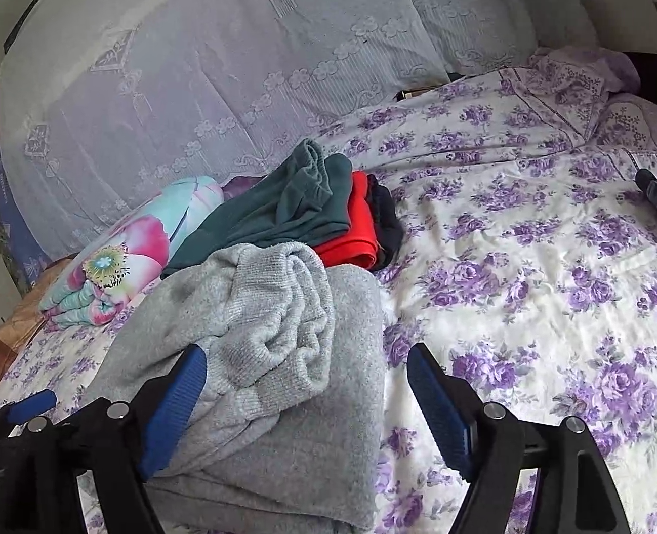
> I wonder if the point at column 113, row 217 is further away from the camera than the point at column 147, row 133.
Yes
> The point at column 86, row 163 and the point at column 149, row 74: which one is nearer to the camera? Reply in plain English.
Going with the point at column 149, row 74.
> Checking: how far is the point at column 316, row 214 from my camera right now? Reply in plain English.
294 millimeters.
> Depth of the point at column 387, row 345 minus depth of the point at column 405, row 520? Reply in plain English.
About 114 millimeters further away.
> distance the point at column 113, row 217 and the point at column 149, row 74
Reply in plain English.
Looks like 479 millimeters.
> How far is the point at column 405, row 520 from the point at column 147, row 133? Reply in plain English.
Best guess: 907 millimeters.
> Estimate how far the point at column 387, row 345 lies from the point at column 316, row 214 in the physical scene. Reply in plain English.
My estimate is 141 millimeters.
